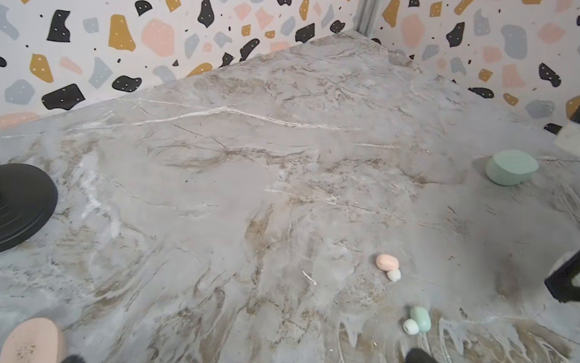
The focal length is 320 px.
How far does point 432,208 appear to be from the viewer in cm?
41.6

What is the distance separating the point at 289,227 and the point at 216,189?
0.323 ft

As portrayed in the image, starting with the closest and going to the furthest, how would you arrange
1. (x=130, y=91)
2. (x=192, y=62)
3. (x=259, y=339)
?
1. (x=259, y=339)
2. (x=130, y=91)
3. (x=192, y=62)

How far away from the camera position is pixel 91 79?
1.543ft

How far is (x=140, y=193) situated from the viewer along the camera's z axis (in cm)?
35.7

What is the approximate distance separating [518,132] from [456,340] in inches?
15.19

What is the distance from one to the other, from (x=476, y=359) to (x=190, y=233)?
28.5 centimetres

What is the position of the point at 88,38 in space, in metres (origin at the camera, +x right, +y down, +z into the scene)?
(-0.300, -0.197, 0.437)

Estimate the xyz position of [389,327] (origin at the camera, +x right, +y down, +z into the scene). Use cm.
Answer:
(8.8, 12.4, 30.3)

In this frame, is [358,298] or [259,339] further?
[358,298]

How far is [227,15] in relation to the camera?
0.573m

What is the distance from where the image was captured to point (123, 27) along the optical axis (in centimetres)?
46.4

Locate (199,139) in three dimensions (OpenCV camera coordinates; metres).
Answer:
(-0.132, -0.055, 0.441)

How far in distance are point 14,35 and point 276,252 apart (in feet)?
1.412

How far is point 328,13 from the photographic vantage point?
73.8 centimetres

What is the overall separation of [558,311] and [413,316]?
0.153m

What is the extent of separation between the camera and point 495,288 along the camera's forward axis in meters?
0.352

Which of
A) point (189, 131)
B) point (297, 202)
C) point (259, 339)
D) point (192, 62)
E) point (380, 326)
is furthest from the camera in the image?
point (192, 62)

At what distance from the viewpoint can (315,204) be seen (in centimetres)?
39.1

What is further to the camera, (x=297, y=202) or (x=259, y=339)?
(x=297, y=202)

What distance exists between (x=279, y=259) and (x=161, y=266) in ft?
0.394

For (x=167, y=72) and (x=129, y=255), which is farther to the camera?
(x=167, y=72)

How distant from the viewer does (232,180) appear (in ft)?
1.297
